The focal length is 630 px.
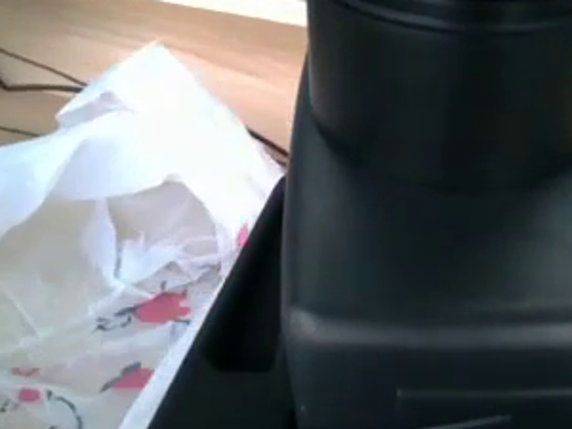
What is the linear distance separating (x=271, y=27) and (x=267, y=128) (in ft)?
0.341

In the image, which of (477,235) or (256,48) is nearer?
(477,235)

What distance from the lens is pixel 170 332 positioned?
0.329m

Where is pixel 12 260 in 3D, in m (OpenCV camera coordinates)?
(-0.152, 0.026, 0.376)

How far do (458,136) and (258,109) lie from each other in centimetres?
58.0

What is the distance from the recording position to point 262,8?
472 mm

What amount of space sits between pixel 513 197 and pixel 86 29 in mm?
691

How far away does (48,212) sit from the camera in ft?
1.340

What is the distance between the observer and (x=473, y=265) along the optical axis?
60 mm

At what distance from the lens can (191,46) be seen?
631 mm

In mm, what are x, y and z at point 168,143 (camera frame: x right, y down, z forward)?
(-73, -46, 415)

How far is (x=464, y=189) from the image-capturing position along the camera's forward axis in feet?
0.218

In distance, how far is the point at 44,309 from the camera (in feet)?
1.125

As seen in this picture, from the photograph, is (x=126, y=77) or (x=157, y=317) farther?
(x=126, y=77)

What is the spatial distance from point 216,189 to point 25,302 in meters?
0.121

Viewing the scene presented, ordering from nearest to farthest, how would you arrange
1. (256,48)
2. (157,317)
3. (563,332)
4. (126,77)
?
(563,332) < (157,317) < (126,77) < (256,48)

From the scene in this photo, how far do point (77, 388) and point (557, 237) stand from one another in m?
0.269

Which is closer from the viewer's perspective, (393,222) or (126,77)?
(393,222)

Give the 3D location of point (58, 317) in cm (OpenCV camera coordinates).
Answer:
(-11.4, 5.3, 33.8)

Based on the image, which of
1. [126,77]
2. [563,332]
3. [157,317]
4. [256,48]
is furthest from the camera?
[256,48]

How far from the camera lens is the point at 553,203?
64mm

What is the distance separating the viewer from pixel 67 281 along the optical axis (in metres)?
0.361
